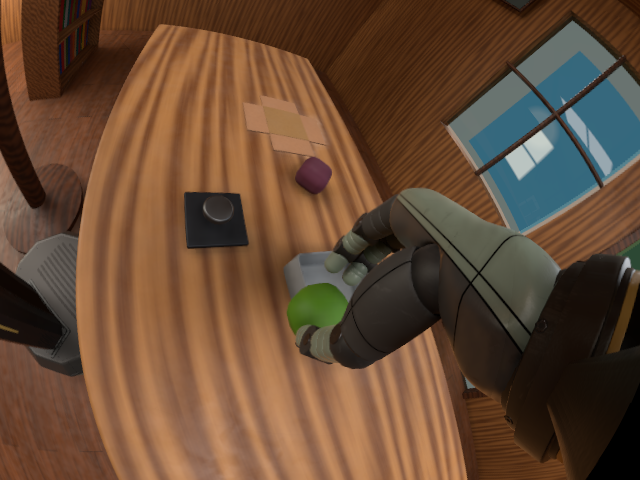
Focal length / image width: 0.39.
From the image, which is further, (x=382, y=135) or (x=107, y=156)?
(x=382, y=135)

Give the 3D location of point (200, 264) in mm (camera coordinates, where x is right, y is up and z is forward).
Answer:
(-157, -32, 298)

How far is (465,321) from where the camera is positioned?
6.2 centimetres

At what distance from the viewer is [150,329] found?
0.748ft

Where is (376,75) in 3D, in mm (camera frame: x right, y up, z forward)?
(678, 1974, 2469)

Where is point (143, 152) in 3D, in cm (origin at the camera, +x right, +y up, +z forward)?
(-28.4, 14.1, 31.1)

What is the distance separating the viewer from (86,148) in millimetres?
967

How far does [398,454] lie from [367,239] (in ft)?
1.325

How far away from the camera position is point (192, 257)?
0.971ft

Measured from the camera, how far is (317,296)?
8.08 inches

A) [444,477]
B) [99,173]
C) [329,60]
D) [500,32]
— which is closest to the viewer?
[99,173]

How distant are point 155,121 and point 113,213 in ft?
0.663

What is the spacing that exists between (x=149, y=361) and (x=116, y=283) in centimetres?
10.1

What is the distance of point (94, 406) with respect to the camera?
14.5cm

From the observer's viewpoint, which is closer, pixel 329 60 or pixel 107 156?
pixel 107 156

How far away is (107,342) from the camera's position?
190 millimetres

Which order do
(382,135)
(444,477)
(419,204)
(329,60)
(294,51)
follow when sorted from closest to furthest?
(419,204) → (444,477) → (382,135) → (294,51) → (329,60)

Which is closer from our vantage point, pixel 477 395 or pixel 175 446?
pixel 175 446

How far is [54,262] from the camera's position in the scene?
54.3cm

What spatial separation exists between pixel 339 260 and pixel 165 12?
3446 millimetres

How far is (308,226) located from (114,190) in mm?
322

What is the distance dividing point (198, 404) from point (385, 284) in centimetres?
26.9

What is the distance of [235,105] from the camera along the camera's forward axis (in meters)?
0.471
